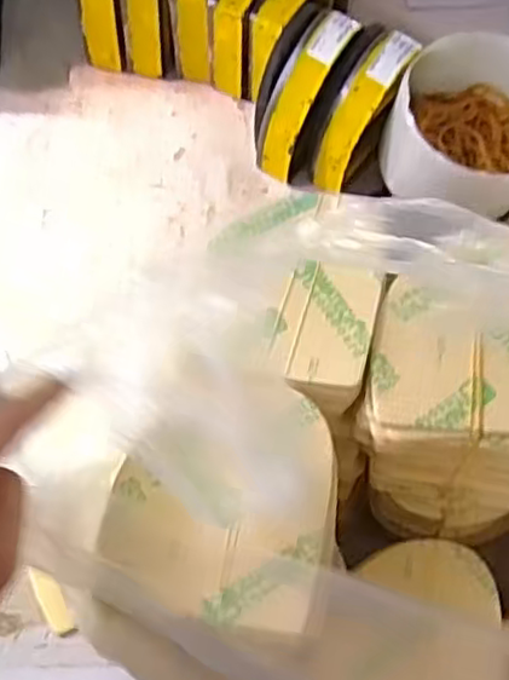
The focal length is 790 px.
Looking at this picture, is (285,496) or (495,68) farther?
(495,68)

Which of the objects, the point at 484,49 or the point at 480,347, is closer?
the point at 480,347

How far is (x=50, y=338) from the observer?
2.032 ft

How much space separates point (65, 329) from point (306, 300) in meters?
0.261

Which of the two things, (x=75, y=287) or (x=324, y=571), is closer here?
(x=324, y=571)

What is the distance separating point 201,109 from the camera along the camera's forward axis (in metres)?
0.713

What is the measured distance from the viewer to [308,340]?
424 millimetres

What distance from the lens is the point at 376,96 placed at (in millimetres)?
611

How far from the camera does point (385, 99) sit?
0.612 meters

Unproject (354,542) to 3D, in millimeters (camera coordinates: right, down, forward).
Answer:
(69, 139, 538)

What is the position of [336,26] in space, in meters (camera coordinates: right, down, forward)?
(0.060, -0.233, 0.606)

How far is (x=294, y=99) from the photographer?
0.614 metres

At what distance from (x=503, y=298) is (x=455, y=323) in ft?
0.091

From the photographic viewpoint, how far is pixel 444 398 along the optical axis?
0.415m

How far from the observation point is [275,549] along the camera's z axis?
14.80 inches

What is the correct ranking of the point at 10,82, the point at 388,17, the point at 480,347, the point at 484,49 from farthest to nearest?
the point at 388,17 > the point at 10,82 > the point at 484,49 > the point at 480,347

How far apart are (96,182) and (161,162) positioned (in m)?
0.059

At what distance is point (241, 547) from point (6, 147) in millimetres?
456

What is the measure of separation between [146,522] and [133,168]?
1.296 ft

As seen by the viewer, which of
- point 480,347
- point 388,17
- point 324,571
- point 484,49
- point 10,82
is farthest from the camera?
point 388,17

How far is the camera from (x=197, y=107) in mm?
714

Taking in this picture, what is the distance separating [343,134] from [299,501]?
34.9 cm

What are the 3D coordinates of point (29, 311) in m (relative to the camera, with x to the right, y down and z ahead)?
(-0.178, -0.022, 0.616)
